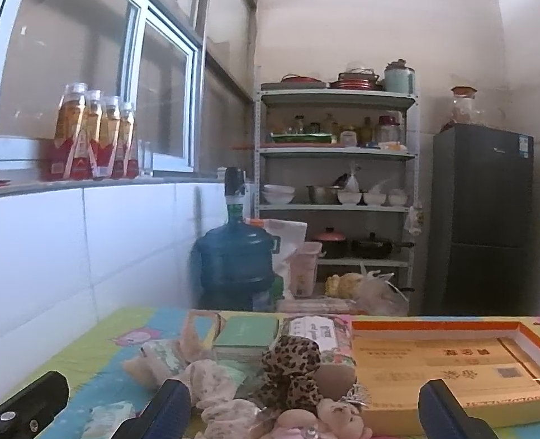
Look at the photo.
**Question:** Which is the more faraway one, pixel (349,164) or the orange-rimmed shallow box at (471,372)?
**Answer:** Pixel (349,164).

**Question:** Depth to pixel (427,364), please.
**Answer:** 0.393 m.

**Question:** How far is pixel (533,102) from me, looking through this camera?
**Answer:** 1.834 m.

